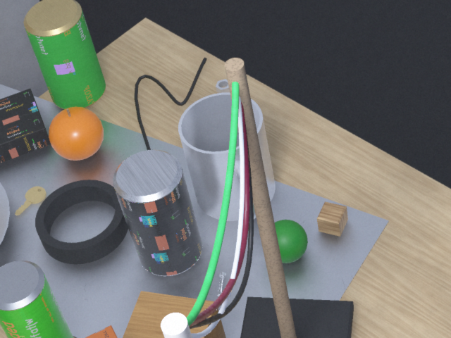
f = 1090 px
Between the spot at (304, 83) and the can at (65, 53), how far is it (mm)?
1410 mm
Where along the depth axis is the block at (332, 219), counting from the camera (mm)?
1072 mm
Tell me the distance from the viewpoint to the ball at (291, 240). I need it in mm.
1043 mm
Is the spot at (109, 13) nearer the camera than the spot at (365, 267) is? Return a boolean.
False
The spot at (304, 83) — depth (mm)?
2562 mm
